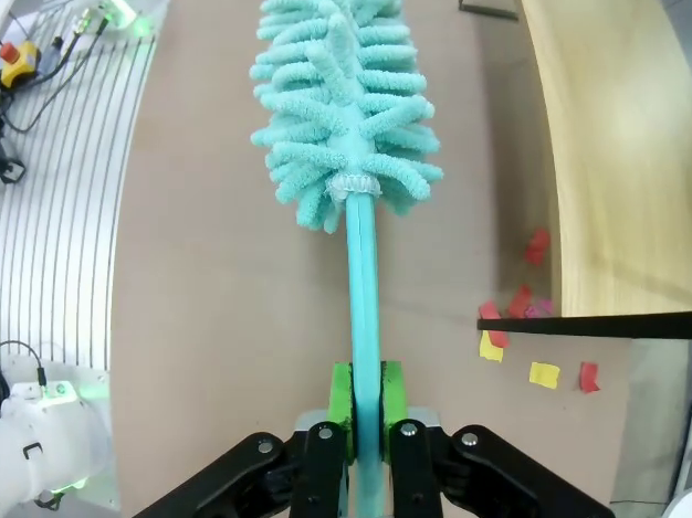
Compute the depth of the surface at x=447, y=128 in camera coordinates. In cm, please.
40.9 centimeters
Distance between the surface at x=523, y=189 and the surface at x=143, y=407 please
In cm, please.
47.7 centimeters
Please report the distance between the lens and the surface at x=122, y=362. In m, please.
0.379 meters
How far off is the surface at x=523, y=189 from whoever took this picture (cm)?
40.0 centimeters
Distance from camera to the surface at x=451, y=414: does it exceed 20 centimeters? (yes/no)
yes
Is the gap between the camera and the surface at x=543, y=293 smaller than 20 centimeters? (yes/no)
no
